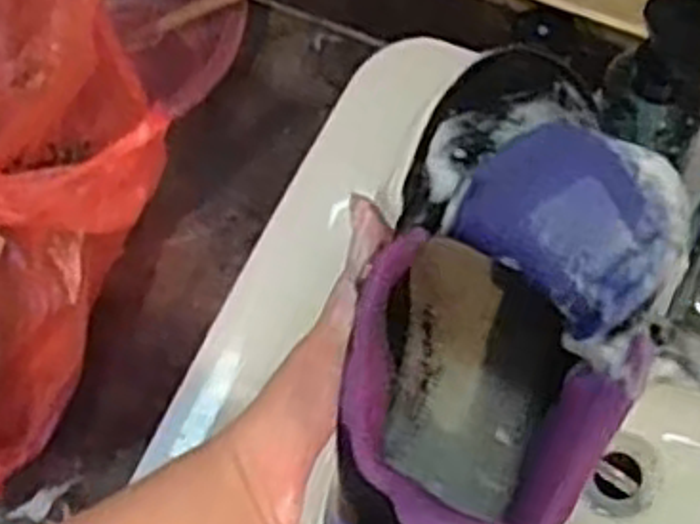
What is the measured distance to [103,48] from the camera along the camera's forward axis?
728 mm

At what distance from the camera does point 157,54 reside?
87.6 cm

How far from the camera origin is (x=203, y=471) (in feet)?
1.32

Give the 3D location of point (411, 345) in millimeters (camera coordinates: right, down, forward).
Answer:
(24, 33, 411)

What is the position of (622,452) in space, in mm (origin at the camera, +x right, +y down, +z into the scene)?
(197, 138, 760)

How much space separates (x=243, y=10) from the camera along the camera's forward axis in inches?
31.78

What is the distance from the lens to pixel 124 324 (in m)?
0.79

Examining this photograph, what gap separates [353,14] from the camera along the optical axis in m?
0.89

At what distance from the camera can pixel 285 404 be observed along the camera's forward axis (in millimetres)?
415

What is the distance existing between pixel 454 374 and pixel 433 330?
19 millimetres

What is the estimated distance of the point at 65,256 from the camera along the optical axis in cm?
66.1

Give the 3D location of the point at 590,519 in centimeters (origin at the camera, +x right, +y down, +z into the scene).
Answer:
(17.3, 18.5, 75.3)

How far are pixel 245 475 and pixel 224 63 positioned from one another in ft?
1.51

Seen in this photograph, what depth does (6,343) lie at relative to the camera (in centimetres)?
66.6
